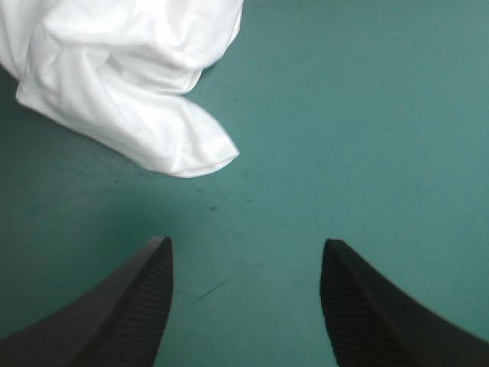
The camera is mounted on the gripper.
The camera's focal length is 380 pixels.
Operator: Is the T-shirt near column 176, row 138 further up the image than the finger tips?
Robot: yes
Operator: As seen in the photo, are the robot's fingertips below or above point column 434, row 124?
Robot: below
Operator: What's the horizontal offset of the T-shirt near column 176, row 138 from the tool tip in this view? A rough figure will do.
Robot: left by 6 centimeters
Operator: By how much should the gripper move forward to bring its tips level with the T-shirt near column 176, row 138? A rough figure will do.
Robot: ~19 centimeters
